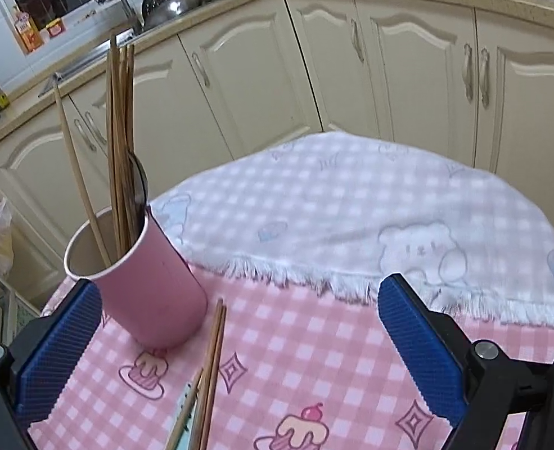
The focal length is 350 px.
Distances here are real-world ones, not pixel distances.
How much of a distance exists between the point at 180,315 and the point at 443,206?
0.252 meters

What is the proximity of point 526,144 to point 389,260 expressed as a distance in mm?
590

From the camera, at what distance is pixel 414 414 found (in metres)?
0.197

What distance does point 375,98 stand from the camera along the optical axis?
1038 millimetres

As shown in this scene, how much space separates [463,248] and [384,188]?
0.106 m

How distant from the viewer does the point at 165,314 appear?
260 mm

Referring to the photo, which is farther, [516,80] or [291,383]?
[516,80]

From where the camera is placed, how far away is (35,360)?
0.213 ft

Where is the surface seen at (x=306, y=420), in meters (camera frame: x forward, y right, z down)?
(0.216, 0.023, 0.138)

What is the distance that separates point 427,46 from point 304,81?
0.713 m

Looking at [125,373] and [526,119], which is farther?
[526,119]

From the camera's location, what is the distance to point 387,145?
1.245 feet

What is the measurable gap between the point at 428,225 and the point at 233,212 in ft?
0.675

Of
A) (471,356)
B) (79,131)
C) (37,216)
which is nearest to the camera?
(471,356)

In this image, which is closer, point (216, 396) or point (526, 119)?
point (216, 396)

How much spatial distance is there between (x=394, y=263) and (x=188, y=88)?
42.61 inches

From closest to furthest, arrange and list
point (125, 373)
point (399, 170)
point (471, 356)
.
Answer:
1. point (471, 356)
2. point (125, 373)
3. point (399, 170)

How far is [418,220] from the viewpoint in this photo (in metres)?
0.299

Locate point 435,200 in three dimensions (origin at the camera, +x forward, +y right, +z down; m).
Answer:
(0.308, 0.152, -0.020)

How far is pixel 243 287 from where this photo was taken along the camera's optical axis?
0.313m

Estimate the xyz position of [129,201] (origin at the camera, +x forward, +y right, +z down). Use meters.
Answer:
(0.242, -0.109, -0.016)

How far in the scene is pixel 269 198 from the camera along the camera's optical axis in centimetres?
38.1

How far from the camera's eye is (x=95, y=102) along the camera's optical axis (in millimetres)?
1001
